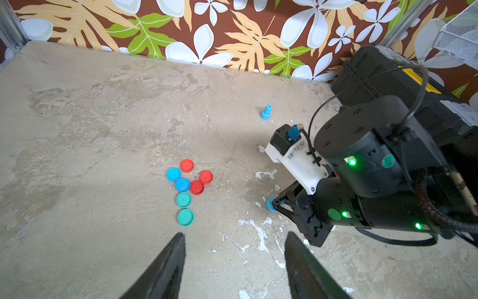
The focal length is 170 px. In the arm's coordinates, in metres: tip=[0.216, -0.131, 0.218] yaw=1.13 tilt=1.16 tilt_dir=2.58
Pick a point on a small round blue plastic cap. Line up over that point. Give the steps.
Small round blue plastic cap: at (173, 173)
Spot straight below the gripper: (199, 271)
Error right in the image ~ -0.070 m
Error up in the image ~ 0.144 m
Image right, in the arm's axes = (cos(yaw), sin(yaw)) = (cos(1.13), sin(1.13)) = (0.427, 0.904)
Image up, in the arm's axes = (-sin(yaw), cos(yaw)) = (-0.904, 0.427)
Move = error right * image right + error up * image up = -0.070 * (0.427, 0.904) + 0.144 * (-0.904, 0.427) = (-0.160, -0.002) m
Target = tip + move = (0.216, -0.131) + (-0.160, -0.002) = (0.056, -0.133) m
Length of the move = sqrt((-0.160)**2 + (-0.002)**2) = 0.160 m
Lined up to begin with (within 0.02 m)? 0.160 >= 0.02, so no
